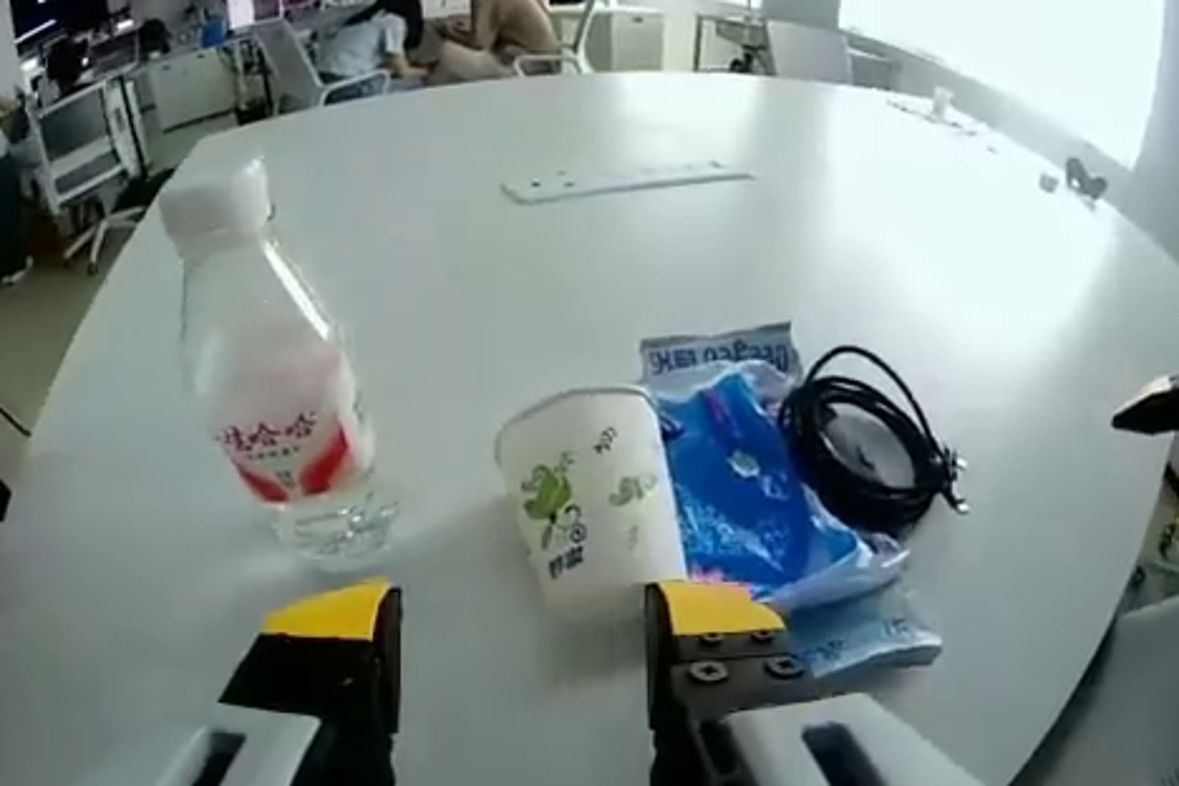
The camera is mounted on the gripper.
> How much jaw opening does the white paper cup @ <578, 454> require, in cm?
Roughly 5.9 cm
